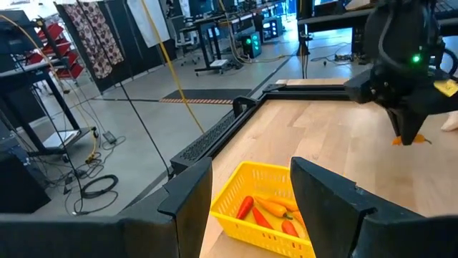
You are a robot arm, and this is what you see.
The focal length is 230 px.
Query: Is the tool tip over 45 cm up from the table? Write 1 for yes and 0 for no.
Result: 0
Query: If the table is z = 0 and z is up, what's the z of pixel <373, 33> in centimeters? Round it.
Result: 22 cm
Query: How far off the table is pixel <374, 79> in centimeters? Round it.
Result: 15 cm
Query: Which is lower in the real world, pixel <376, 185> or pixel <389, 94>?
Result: Pixel <376, 185>
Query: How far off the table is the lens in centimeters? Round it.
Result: 28 cm
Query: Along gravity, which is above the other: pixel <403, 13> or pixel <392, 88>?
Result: Pixel <403, 13>
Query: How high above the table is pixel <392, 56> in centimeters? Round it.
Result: 19 cm
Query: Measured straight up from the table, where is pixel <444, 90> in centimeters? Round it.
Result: 14 cm
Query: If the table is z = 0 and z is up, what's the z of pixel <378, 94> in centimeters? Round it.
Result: 13 cm
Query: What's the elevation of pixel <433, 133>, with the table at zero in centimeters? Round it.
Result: 0 cm
